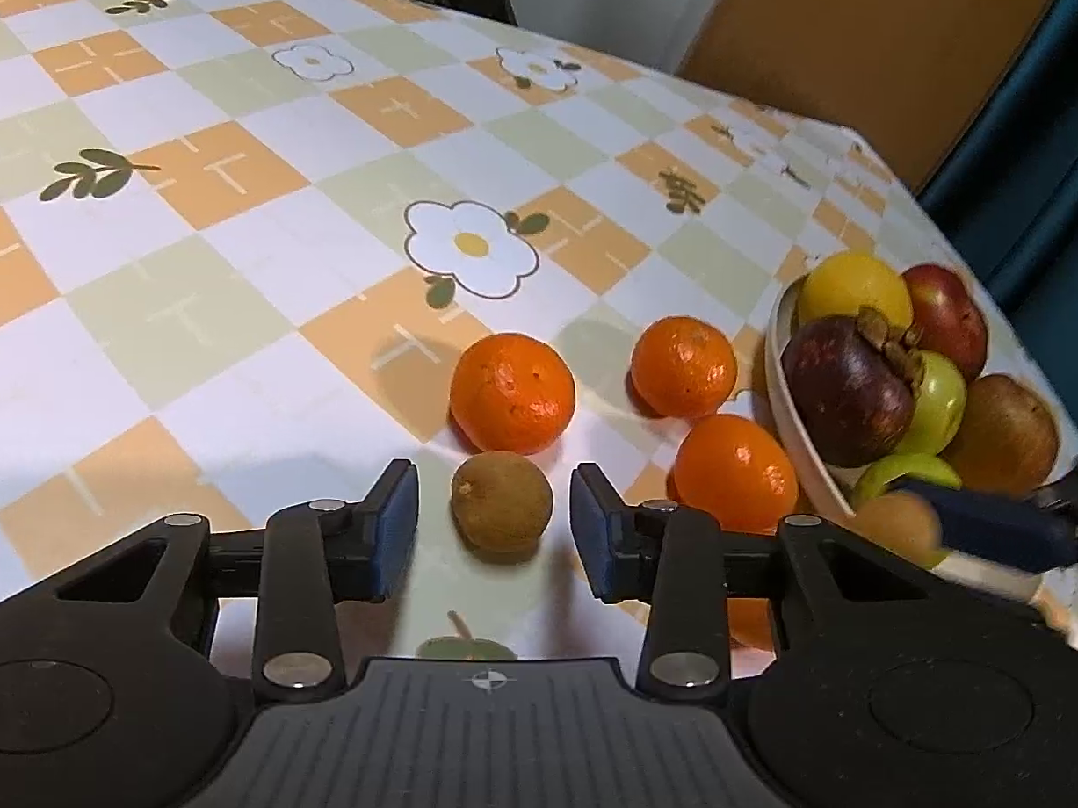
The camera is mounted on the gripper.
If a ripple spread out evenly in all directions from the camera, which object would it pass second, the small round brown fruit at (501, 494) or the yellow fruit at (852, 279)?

The yellow fruit.

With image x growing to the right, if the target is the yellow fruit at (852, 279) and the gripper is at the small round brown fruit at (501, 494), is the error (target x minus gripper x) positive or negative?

Positive.

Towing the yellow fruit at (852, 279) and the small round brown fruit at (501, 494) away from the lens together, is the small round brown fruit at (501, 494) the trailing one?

Yes.

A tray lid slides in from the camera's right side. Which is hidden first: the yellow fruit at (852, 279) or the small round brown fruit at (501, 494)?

The yellow fruit.

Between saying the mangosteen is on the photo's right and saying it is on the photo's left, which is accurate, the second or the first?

The first.

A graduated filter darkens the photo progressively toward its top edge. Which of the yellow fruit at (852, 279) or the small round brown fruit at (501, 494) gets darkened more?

The yellow fruit.

